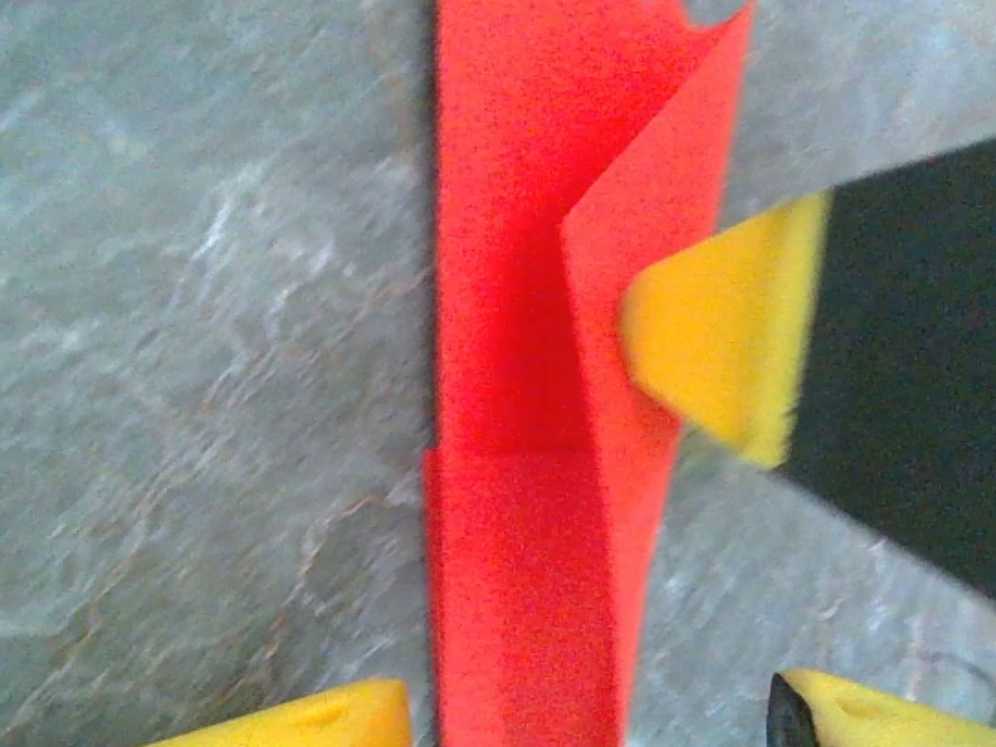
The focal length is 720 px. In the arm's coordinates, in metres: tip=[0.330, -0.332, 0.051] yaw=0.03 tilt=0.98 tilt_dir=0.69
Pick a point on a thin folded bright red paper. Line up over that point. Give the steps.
Thin folded bright red paper: pixel (523, 606)
Spot straight below the gripper: (435, 673)
Gap right in the picture ~ 0.016 m
Gap up in the picture ~ 0.010 m
Picture right, in the arm's axes = (cos(yaw), sin(yaw)) = (cos(0.03), sin(0.03)) = (1.000, 0.030)
Picture up, in the arm's axes = (-sin(yaw), cos(yaw)) = (-0.030, 1.000)
Move = gap right * picture right + gap up * picture up = 0.016 * (1.000, 0.030) + 0.010 * (-0.030, 1.000) = (0.016, 0.010) m
New position = tip + move = (0.330, -0.332) + (0.016, 0.010) = (0.346, -0.322) m
Distance to move = sqrt(0.016**2 + 0.010**2) = 0.019 m
Lined up before the move (within 0.02 m)? 0.019 < 0.02, so yes
